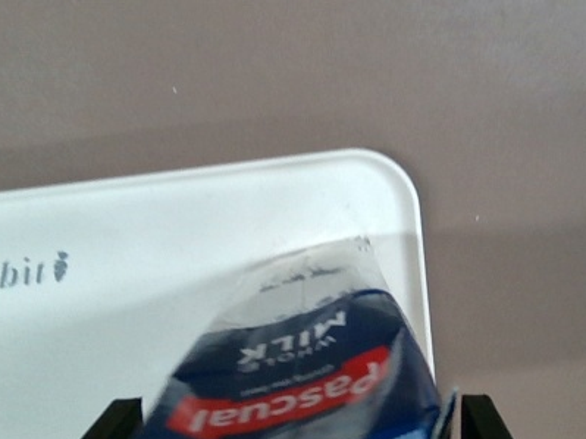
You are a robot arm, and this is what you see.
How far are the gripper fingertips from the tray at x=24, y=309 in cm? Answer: Approx. 20.8 centimetres.
